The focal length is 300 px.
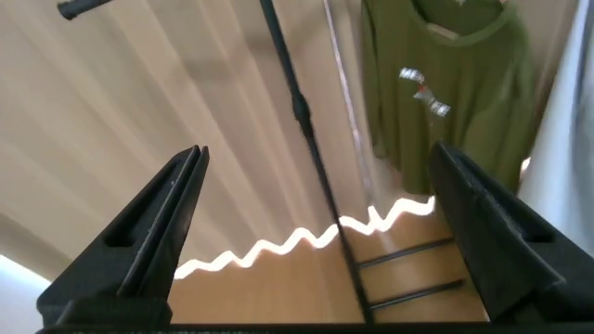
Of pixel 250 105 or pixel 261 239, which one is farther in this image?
pixel 261 239

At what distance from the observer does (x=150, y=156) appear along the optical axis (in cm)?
88.8

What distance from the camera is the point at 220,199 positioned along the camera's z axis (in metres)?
1.06

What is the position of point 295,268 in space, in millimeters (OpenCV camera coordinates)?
(-3, 421, 1241)

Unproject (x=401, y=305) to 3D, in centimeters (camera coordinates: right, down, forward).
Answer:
(36.2, 48.0, 103.1)

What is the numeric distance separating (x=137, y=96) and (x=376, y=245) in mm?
979

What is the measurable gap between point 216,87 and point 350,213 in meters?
0.71

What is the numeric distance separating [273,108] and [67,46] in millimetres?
493

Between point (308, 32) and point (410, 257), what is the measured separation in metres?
0.88

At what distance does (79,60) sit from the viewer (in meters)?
0.68

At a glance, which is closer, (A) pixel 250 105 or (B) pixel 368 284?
(A) pixel 250 105

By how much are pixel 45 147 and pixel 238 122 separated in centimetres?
53.6

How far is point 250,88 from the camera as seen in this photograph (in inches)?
31.12

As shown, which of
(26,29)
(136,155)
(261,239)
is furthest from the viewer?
(261,239)

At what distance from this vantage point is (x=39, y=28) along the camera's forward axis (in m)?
0.63

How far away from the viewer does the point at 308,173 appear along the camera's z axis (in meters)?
1.03

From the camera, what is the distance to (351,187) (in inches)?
43.02

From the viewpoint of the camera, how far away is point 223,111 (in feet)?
2.71

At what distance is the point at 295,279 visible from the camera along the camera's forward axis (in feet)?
3.97

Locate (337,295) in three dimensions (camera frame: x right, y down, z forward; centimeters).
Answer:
(15.3, 48.2, 112.2)

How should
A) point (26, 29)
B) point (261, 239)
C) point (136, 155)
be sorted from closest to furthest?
1. point (26, 29)
2. point (136, 155)
3. point (261, 239)

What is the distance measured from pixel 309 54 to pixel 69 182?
811mm

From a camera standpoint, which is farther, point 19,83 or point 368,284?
point 368,284
